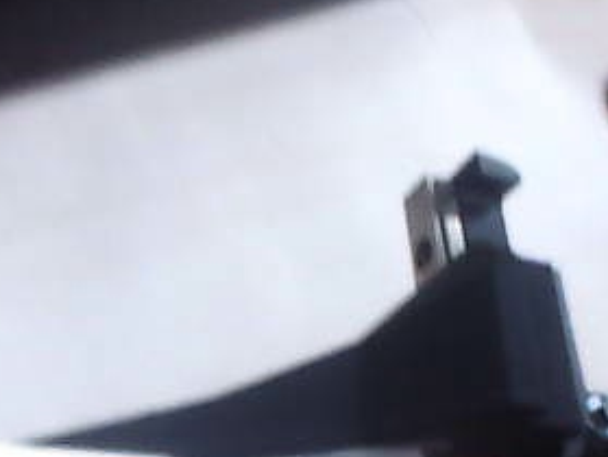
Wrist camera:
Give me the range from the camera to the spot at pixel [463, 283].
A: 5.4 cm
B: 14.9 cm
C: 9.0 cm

B

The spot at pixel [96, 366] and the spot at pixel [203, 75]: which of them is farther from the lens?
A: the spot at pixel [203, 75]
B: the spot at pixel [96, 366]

A

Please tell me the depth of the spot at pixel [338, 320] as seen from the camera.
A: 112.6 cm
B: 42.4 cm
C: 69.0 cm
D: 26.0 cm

D

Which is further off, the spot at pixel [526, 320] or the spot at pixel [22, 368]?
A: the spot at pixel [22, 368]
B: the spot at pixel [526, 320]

A

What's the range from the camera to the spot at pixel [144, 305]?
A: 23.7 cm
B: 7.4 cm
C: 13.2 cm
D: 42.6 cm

A

